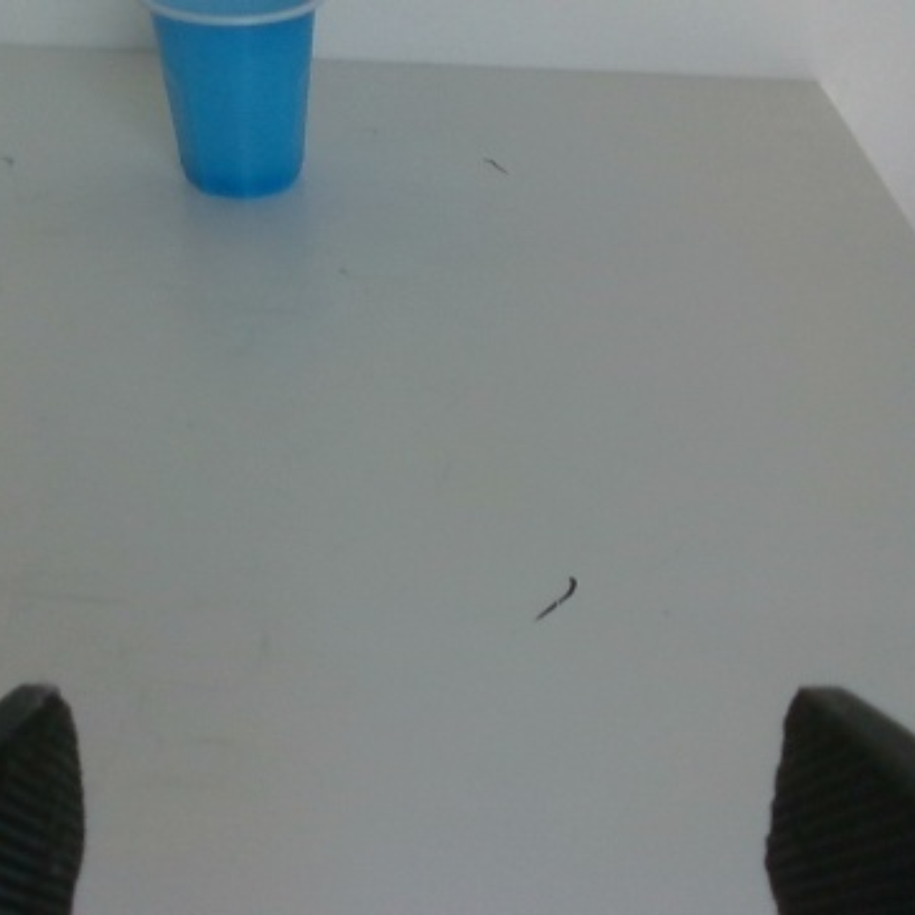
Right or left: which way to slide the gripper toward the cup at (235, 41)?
Left
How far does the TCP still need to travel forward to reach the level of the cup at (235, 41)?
About 34.9 cm
